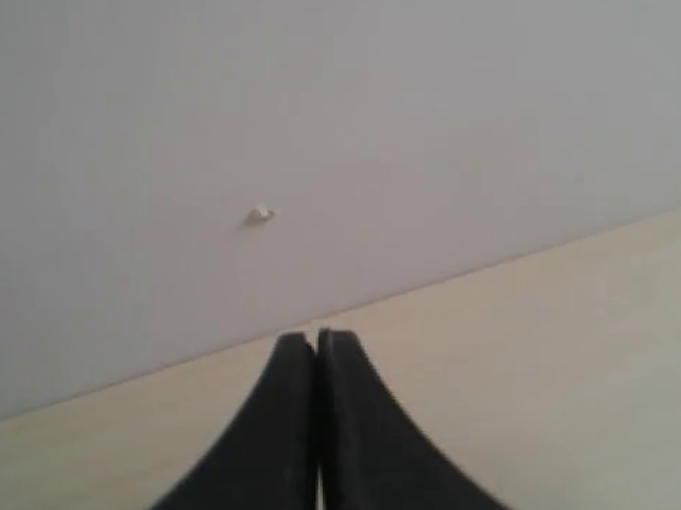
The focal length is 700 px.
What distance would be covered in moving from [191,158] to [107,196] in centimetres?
6.6

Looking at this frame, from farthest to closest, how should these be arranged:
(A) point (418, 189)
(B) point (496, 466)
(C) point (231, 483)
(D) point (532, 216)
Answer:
(D) point (532, 216)
(A) point (418, 189)
(B) point (496, 466)
(C) point (231, 483)

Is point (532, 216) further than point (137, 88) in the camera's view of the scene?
Yes

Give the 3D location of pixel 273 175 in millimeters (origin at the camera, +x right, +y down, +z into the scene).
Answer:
(-53, -63, 548)

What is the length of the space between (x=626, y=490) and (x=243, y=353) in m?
0.32

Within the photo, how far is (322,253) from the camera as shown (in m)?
0.61

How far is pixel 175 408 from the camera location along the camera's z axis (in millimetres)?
588

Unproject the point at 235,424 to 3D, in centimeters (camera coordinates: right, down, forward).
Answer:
(-1.3, 2.1, 8.8)

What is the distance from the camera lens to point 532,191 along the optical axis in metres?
0.67

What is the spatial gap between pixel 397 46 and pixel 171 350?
1.043 ft

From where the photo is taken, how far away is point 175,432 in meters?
0.57

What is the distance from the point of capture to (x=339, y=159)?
56.2 centimetres

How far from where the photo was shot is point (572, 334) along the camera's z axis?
24.90 inches

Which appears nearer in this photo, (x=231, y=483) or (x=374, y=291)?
(x=231, y=483)

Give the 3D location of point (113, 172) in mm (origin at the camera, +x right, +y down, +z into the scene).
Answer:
(-163, -59, 492)

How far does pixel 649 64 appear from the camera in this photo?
2.094 ft

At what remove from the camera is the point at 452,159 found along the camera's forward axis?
60.7cm

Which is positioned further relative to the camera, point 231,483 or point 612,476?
point 612,476

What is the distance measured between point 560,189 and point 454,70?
193mm

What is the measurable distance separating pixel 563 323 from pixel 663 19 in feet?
0.92

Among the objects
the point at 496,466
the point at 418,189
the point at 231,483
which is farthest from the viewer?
the point at 418,189

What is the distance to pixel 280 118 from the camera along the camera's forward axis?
52.1cm

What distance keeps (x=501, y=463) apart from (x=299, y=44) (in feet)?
1.10
